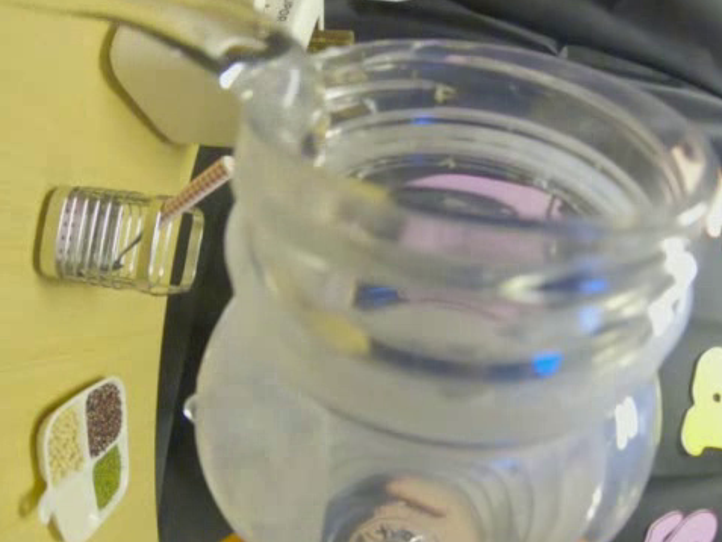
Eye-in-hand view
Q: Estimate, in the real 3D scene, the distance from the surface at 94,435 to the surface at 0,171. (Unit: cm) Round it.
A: Around 26 cm
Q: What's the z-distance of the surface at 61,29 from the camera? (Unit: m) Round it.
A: Around 0.28 m
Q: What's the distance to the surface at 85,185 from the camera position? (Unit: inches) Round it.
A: Around 15 in
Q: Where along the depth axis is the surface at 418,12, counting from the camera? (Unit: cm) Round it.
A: Around 90 cm
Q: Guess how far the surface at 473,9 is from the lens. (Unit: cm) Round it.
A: Around 91 cm
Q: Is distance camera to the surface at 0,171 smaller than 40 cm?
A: Yes
